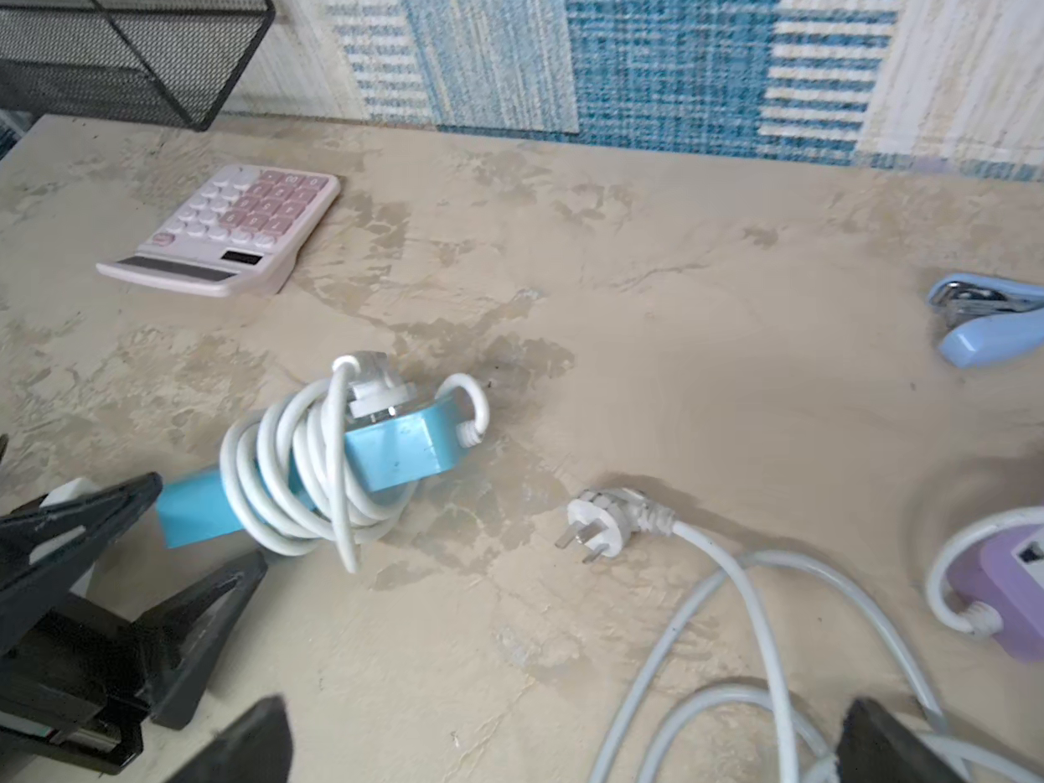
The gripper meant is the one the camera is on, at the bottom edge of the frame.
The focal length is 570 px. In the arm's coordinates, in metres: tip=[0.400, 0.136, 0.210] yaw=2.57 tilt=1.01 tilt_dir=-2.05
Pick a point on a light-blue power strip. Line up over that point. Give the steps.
Light-blue power strip: at (399, 450)
Where the gripper would land: (630, 767)
Gap right in the image: about -0.106 m
Gap up in the image: about 0.127 m
Image right, in the arm's axes = (cos(yaw), sin(yaw)) = (cos(2.57), sin(2.57)) = (-0.841, 0.541)
Image up, in the arm's axes = (-sin(yaw), cos(yaw)) = (-0.541, -0.841)
Move = gap right * image right + gap up * image up = -0.106 * (-0.841, 0.541) + 0.127 * (-0.541, -0.841) = (0.020, -0.164) m
Goal = tip + move = (0.400, 0.136) + (0.020, -0.164) = (0.420, -0.028) m
Length of the move = sqrt(0.020^2 + (-0.164)^2) = 0.165 m
Lined up before the move (within 0.02 m)? 0.165 >= 0.02, so no
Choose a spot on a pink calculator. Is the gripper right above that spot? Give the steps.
Pink calculator: at (225, 247)
Where the gripper would land: (630, 767)
Gap right in the image: about -0.283 m
Gap up in the image: about 0.312 m
Image right, in the arm's axes = (cos(yaw), sin(yaw)) = (cos(2.57), sin(2.57)) = (-0.841, 0.541)
Image up, in the arm's axes = (-sin(yaw), cos(yaw)) = (-0.541, -0.841)
Move = gap right * image right + gap up * image up = -0.283 * (-0.841, 0.541) + 0.312 * (-0.541, -0.841) = (0.069, -0.415) m
Goal = tip + move = (0.400, 0.136) + (0.069, -0.415) = (0.469, -0.279) m
Length of the move = sqrt(0.069^2 + (-0.415)^2) = 0.421 m
Lined up (within 0.02 m)? 0.421 >= 0.02, so no
